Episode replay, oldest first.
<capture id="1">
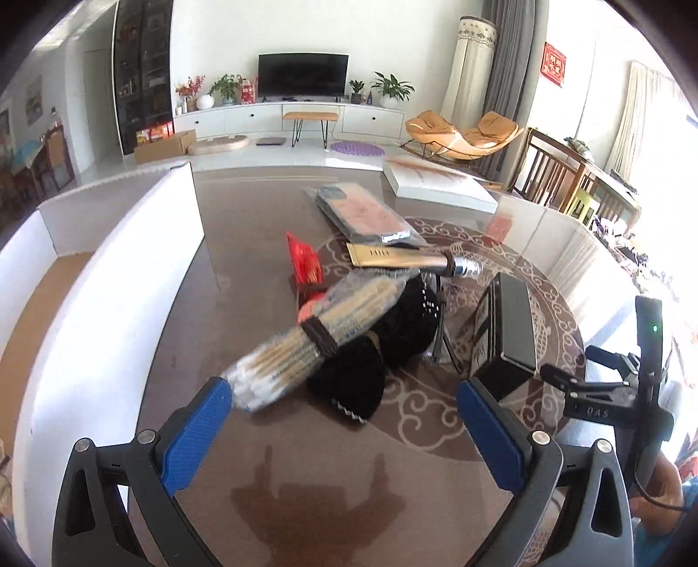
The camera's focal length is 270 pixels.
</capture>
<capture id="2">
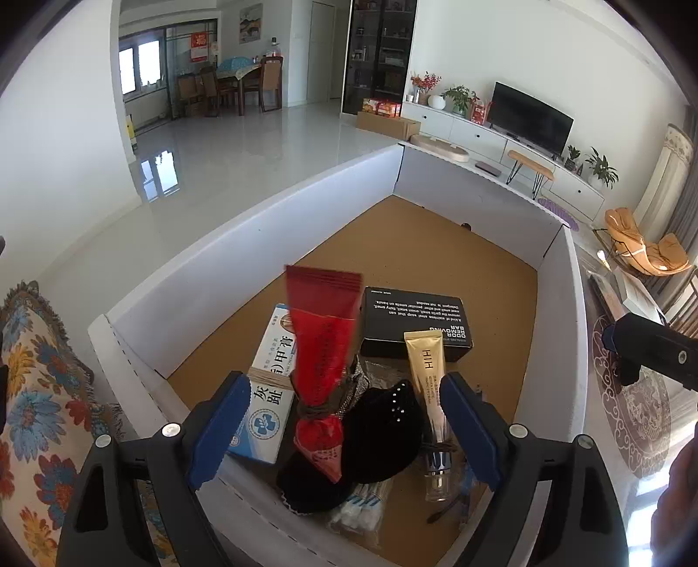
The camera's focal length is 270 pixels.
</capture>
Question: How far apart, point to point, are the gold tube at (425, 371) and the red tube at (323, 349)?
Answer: My estimate is 97 millimetres.

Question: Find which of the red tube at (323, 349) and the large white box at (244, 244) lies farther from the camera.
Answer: The large white box lies farther out.

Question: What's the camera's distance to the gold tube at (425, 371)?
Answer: The gold tube at (425, 371) sits about 190 millimetres away.

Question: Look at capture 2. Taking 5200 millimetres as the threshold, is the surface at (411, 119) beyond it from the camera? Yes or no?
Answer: No.

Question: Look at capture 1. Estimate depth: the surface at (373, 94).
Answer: Maybe 2157 millimetres.

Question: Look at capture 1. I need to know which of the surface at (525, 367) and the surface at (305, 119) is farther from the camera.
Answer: The surface at (305, 119) is more distant.

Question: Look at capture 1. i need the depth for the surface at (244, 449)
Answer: Somewhere near 156 millimetres.

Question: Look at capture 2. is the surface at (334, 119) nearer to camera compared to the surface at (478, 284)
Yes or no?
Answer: No.

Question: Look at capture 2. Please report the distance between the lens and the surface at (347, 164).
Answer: Approximately 311 millimetres.

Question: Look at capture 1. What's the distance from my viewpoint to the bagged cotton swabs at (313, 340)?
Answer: About 161 millimetres from the camera.

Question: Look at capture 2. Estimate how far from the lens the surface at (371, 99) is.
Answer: Depth: 2342 millimetres.

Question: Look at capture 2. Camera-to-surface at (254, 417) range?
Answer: 177 millimetres, roughly.

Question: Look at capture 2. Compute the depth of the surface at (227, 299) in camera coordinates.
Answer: Somewhere near 246 millimetres.

